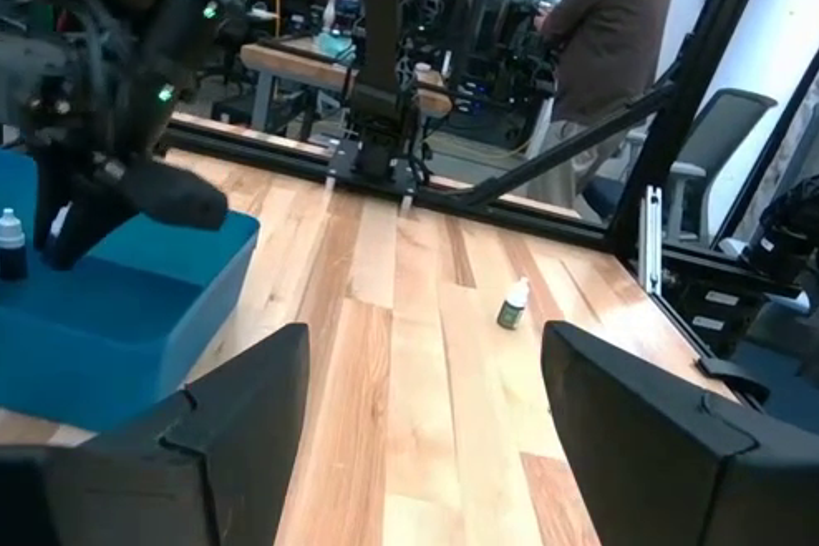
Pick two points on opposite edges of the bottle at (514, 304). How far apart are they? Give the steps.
True size: about 4.9 cm
Edge pixels: (504, 327), (526, 279)
Size in the image = sqrt((526 - 504)^2 + (327 - 279)^2) = 53 px
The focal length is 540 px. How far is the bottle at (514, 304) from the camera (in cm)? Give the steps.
Depth = focal length * true size / size in the image = 540 * 4.9 / 53 = 49.9 cm
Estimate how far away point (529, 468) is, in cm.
33.8
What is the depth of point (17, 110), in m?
0.275
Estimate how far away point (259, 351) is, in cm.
9.0
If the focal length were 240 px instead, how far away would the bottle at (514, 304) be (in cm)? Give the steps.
Depth = focal length * true size / size in the image = 240 * 4.9 / 53 = 22.2 cm
